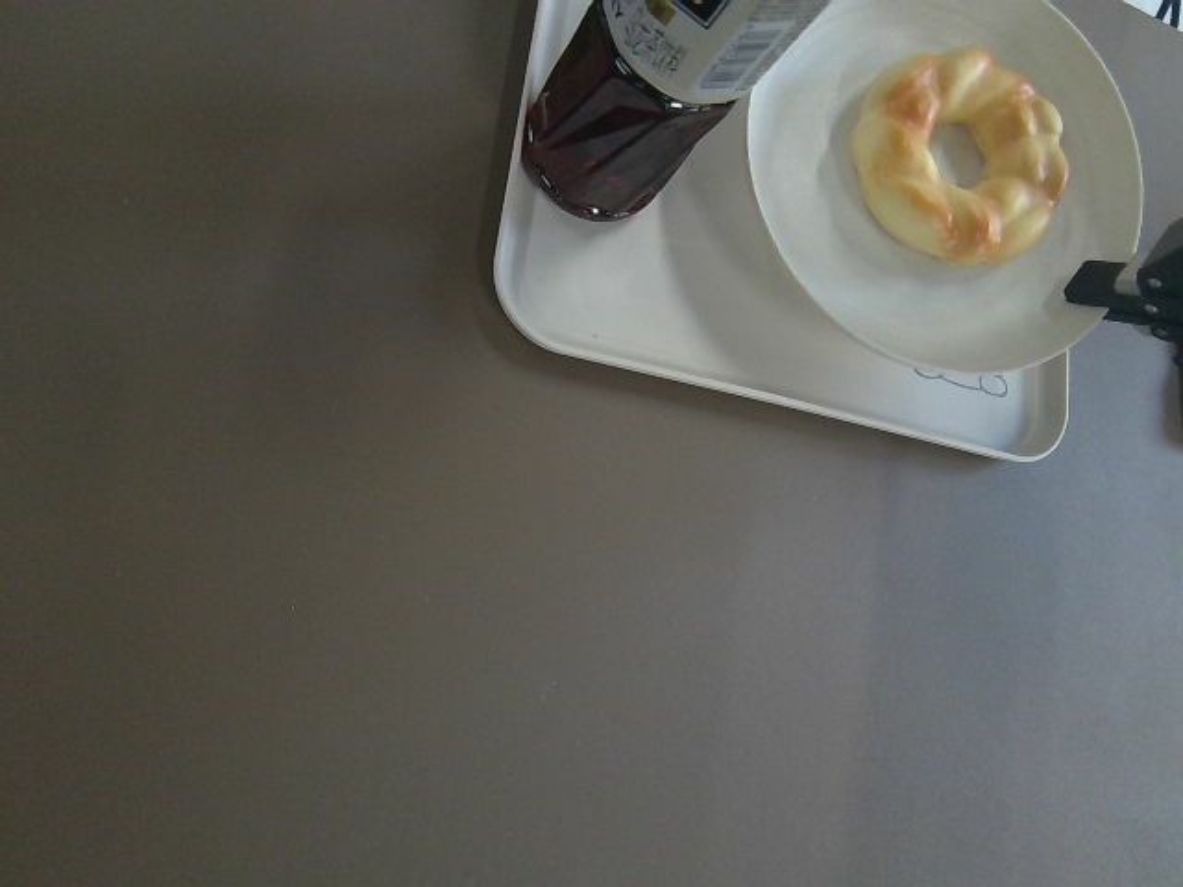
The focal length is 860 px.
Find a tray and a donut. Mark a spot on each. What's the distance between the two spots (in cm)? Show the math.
Tray: pixel (679, 294), depth ≈ 39.0 cm
Donut: pixel (991, 220), depth ≈ 38.5 cm
Gap across the image ≈ 14.3 cm
Depth gap = 39.0 − 38.5 = 0.5 cm
Straight-line distance = √(gap across the image² + depth gap²) = √(14.3² + 0.5²) = 14.3 cm
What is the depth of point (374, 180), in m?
0.352
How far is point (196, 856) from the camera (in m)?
0.290
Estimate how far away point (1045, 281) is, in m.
0.411
